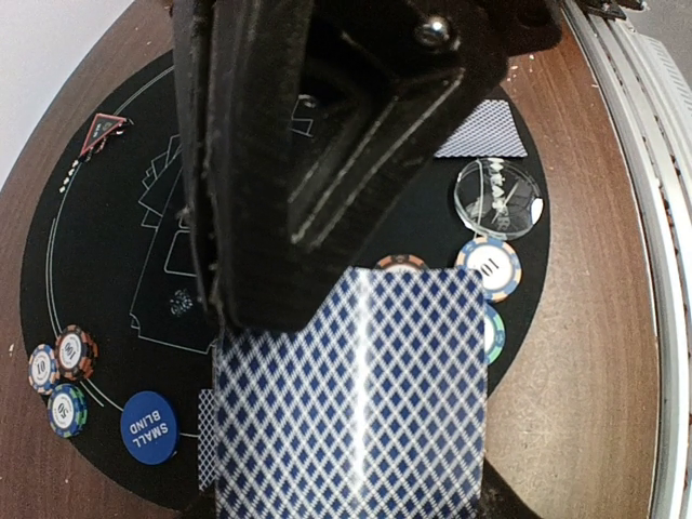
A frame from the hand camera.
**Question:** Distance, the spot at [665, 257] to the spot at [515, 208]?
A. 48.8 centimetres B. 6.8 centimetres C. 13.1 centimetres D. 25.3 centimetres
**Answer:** C. 13.1 centimetres

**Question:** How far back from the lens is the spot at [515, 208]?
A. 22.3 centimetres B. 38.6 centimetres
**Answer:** A. 22.3 centimetres

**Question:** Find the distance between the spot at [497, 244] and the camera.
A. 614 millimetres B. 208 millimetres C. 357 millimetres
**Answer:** B. 208 millimetres

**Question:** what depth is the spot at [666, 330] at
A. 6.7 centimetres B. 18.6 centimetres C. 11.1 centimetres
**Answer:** B. 18.6 centimetres

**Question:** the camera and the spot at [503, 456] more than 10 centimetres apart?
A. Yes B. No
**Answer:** A. Yes

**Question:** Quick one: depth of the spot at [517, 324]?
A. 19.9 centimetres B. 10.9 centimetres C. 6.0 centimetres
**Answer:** A. 19.9 centimetres

